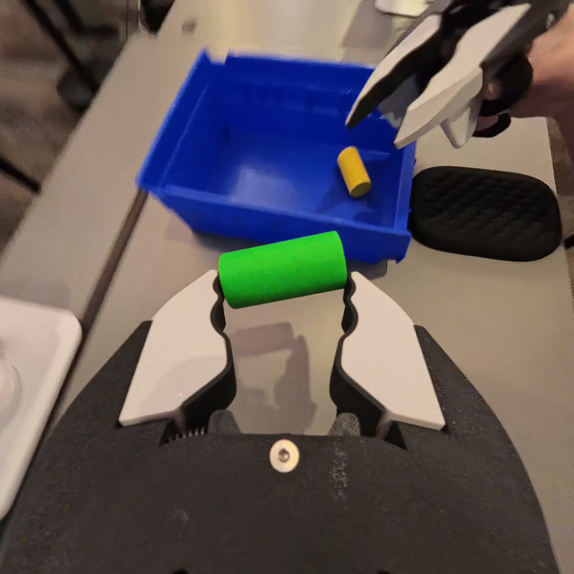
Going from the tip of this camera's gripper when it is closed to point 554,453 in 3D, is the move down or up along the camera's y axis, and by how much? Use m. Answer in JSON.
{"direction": "down", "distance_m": 0.177}

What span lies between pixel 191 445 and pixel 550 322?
40.4 centimetres

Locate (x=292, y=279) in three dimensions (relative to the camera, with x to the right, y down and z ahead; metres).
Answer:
(0.003, -0.004, 0.116)

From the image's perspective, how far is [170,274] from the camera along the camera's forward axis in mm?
329

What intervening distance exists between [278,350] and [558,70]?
33.4 cm

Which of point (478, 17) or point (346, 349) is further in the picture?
point (478, 17)

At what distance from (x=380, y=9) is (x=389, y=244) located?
629mm

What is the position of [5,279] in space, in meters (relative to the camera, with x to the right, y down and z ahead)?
(-0.397, -0.011, 0.340)

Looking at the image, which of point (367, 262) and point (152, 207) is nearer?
point (367, 262)

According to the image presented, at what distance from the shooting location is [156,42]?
18.95 inches

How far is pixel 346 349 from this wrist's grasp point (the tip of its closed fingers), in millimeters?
74

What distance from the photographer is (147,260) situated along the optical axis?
336 millimetres

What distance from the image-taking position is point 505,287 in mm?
299

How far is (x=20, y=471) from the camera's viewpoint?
0.263 metres

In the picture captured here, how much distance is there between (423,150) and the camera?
37.0cm

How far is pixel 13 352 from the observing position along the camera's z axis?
303 mm

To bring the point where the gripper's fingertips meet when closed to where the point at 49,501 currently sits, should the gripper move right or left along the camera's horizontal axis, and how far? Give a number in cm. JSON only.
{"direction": "left", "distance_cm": 4.4}

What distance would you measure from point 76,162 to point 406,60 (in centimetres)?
48.8

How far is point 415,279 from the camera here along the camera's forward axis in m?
0.309

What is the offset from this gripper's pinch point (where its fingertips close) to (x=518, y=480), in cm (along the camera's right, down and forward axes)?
(4.9, 4.8, -9.4)

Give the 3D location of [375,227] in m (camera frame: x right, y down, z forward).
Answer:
(0.081, -0.054, 0.220)

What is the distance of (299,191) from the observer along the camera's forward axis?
354 mm

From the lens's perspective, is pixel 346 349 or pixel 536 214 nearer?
pixel 346 349

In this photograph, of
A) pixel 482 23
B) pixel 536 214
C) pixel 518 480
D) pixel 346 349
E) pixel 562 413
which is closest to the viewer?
pixel 518 480

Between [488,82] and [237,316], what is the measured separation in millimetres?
297

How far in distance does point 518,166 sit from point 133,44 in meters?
0.728

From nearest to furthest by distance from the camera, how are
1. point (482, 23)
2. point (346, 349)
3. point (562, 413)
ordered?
point (346, 349)
point (482, 23)
point (562, 413)
